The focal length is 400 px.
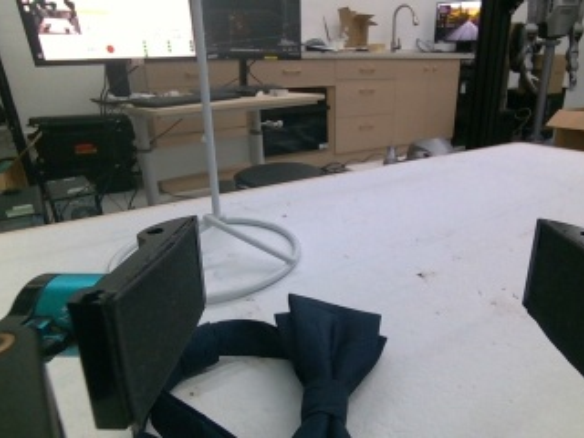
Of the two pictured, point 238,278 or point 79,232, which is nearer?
point 238,278

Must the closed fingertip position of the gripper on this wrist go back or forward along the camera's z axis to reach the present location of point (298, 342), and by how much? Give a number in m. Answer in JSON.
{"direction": "forward", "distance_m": 0.060}

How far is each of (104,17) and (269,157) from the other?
161.0 centimetres

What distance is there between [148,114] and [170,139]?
1.276m

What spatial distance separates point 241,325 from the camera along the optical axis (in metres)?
0.199

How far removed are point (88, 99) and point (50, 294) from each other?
3.083 metres

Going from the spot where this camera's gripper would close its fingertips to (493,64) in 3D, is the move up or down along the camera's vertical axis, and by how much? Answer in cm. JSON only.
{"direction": "up", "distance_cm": 57.1}

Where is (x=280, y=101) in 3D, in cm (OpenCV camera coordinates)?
(-4.6, -49.5, 167.6)

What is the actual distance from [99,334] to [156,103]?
148.3 cm

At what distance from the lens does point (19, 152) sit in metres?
2.416

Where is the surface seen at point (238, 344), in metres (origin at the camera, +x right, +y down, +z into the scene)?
(-0.026, 0.061, 0.196)

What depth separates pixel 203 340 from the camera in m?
0.190

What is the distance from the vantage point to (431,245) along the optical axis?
308 mm

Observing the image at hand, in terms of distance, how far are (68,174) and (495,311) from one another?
277.9cm

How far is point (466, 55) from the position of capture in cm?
349.7

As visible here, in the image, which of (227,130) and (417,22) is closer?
(227,130)

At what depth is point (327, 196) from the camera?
0.432 meters

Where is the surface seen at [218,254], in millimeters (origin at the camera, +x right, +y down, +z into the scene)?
(-56, 27, 310)

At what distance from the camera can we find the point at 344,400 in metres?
0.147

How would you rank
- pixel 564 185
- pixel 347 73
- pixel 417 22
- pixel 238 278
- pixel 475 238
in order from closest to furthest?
pixel 238 278 → pixel 475 238 → pixel 564 185 → pixel 347 73 → pixel 417 22

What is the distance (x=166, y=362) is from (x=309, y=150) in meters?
3.079

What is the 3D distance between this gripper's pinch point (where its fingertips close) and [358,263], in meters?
0.178

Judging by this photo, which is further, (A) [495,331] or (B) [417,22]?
(B) [417,22]

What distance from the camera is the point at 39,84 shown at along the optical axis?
8.574 ft

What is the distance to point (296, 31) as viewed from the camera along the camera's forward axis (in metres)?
1.994

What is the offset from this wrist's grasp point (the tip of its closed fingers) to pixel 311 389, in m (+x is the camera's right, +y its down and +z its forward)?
(-0.012, 0.058, 0.038)

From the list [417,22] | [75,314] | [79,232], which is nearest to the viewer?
[75,314]
